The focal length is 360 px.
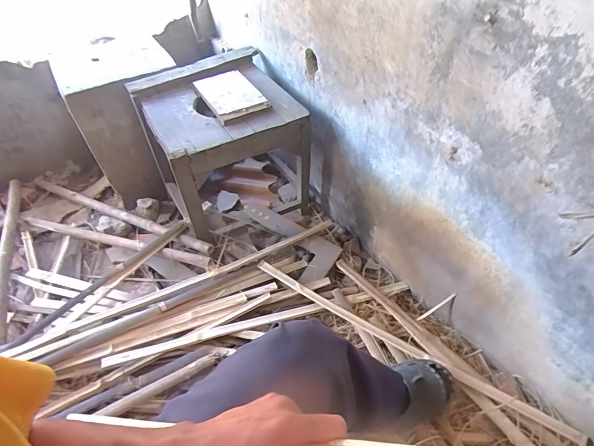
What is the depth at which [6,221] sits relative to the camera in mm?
1282

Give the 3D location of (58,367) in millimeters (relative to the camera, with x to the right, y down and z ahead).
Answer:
(-586, 354, 894)

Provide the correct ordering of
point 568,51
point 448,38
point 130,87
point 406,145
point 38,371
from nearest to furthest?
1. point 38,371
2. point 568,51
3. point 448,38
4. point 406,145
5. point 130,87

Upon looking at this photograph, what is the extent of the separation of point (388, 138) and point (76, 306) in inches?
38.94

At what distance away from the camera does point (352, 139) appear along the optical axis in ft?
3.389

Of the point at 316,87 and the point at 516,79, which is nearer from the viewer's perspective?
the point at 516,79

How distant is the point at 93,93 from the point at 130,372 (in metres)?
0.821

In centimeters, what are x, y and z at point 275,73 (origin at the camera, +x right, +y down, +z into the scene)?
(-7.3, -50.0, 121.3)

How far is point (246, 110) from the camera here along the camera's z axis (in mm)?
1056

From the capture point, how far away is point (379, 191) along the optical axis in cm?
102.9

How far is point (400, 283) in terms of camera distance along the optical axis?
3.666 ft

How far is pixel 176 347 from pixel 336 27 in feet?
2.946

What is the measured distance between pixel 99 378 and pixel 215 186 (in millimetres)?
785

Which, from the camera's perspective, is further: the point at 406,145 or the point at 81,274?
the point at 81,274

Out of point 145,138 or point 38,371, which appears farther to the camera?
point 145,138

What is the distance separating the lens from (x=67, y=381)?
3.018 feet

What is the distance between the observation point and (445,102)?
704 millimetres

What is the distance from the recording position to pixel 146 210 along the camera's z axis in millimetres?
1365

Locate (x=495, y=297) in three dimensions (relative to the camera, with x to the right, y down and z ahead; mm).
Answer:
(447, 168, 819)

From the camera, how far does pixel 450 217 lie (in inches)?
32.71

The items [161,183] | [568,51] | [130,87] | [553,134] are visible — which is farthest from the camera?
[161,183]

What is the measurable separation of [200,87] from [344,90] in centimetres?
48.0

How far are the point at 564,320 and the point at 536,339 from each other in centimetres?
10.4
